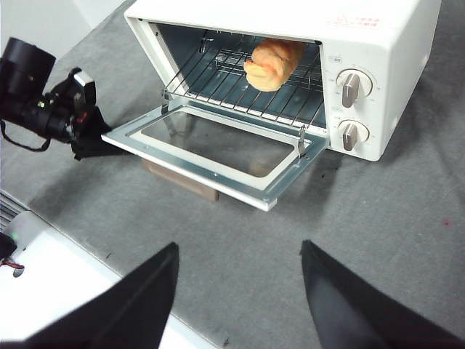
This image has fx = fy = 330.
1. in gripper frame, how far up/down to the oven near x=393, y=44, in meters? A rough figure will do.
Shift 0.07 m up.
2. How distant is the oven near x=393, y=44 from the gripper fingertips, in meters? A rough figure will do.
My estimate: 0.26 m.
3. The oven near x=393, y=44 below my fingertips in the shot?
No.
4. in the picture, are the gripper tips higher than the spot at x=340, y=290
Yes.
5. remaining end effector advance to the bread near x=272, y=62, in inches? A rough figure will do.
Something like 13 in.
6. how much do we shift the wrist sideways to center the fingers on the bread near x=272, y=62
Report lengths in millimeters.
Should be 43 mm to the right.
